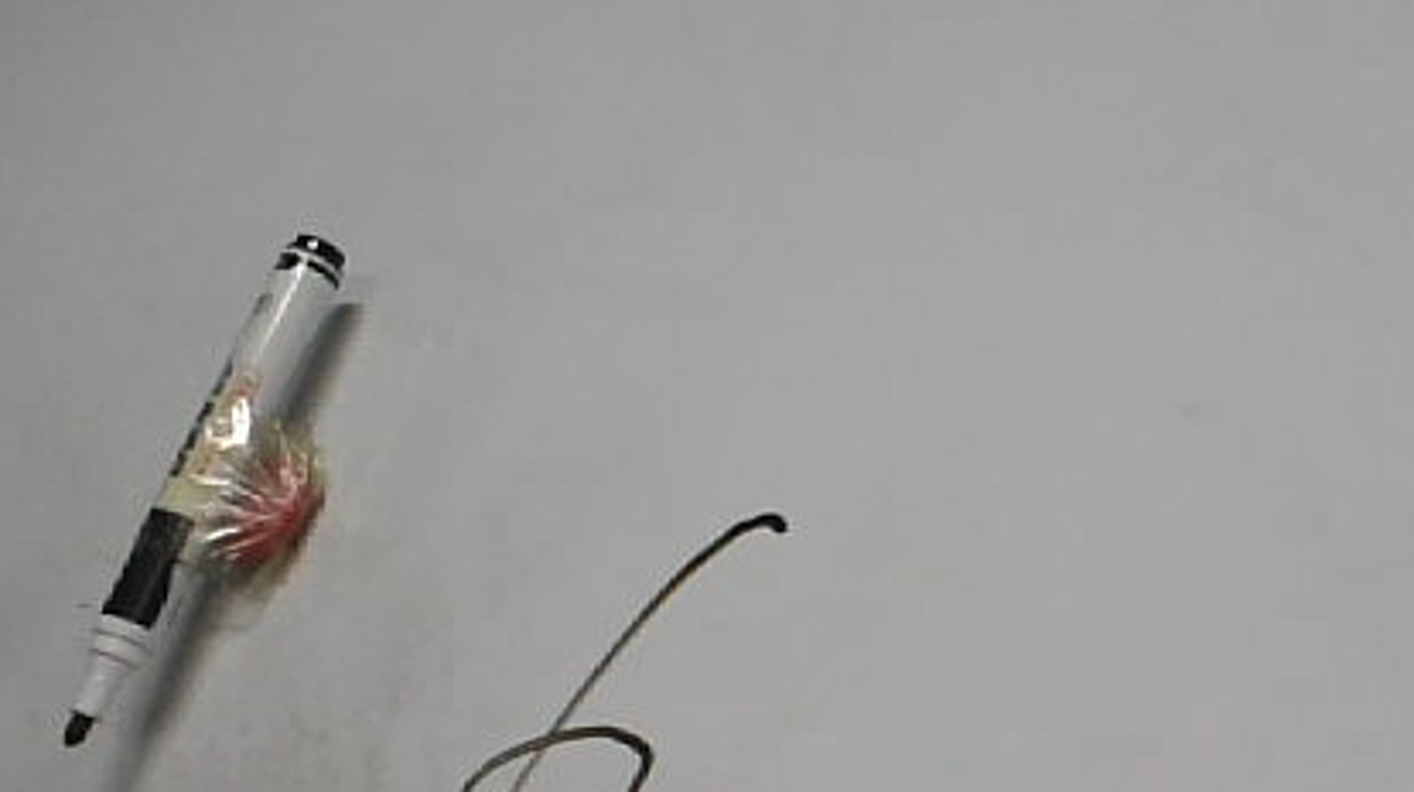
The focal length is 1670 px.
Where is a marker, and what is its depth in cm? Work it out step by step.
Location: (271, 343)
Opposite edges: (65, 743), (325, 240)
Size in the image = √((325 − 65)² + (743 − 240)²) = 566 px
Real size ≈ 14.2 cm
Distance = focal length × real size ÷ size in the image = 1670 × 14.2 ÷ 566 = 41.9 cm
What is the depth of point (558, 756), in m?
0.350
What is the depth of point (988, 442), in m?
0.332
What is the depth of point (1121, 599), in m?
0.302
